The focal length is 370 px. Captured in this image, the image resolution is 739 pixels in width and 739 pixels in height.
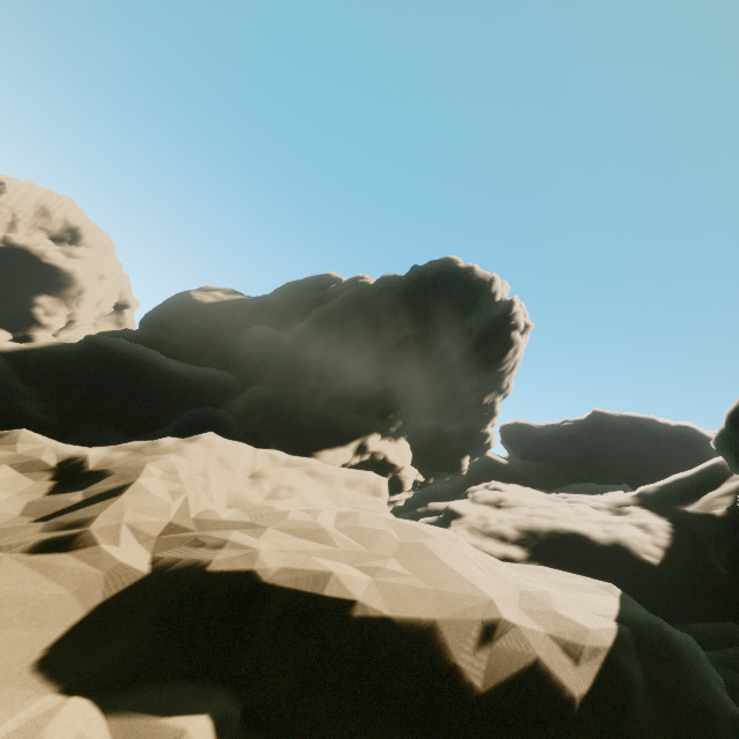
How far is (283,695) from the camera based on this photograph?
2.95 meters

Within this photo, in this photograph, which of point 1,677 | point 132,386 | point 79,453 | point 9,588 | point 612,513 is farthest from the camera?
point 612,513

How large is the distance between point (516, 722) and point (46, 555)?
4513 millimetres

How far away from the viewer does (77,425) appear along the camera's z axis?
2009 centimetres

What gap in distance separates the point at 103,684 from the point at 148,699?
0.40 m

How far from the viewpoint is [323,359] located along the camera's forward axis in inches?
1276

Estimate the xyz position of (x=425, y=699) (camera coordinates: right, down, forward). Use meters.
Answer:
(0.45, 2.64, 2.96)

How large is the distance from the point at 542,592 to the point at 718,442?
9.46 m

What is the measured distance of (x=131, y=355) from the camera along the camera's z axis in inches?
942

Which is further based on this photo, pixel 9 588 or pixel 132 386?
pixel 132 386

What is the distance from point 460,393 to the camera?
37.3m

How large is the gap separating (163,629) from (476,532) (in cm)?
2484

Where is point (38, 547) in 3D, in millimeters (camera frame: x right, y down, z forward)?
(-3301, 1780, 3688)

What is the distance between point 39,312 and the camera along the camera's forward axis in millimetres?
75250

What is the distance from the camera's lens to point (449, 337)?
113ft

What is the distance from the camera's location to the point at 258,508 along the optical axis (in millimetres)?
5043

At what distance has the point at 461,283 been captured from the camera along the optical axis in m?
34.0

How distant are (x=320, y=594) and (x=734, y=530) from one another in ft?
90.7

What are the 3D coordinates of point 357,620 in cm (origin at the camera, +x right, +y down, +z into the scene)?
(-11, 224, 329)

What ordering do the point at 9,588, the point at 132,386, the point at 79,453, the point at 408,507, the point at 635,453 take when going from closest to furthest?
the point at 9,588
the point at 79,453
the point at 132,386
the point at 635,453
the point at 408,507

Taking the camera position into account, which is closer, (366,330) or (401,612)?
(401,612)

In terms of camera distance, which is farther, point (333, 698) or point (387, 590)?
point (387, 590)

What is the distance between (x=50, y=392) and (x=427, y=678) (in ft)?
86.4
